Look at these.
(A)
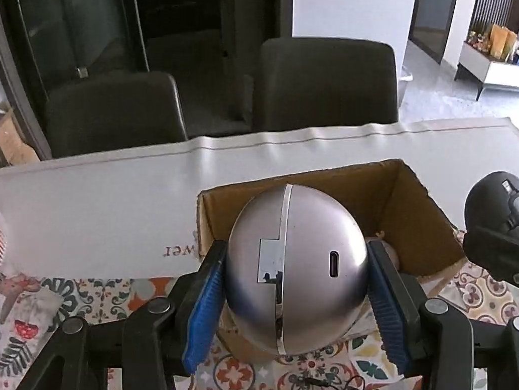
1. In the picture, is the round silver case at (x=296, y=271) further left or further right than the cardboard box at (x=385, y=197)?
left
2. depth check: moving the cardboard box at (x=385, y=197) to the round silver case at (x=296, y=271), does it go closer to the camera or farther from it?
closer
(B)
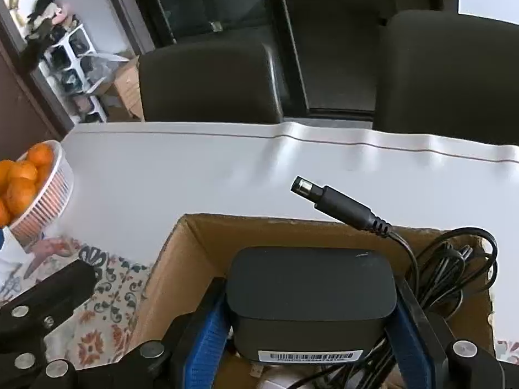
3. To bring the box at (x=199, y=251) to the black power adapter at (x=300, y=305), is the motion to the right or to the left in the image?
right
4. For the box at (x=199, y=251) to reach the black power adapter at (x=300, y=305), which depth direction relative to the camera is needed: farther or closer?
closer
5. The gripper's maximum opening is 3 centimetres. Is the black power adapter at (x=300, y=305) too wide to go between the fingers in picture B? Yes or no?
yes
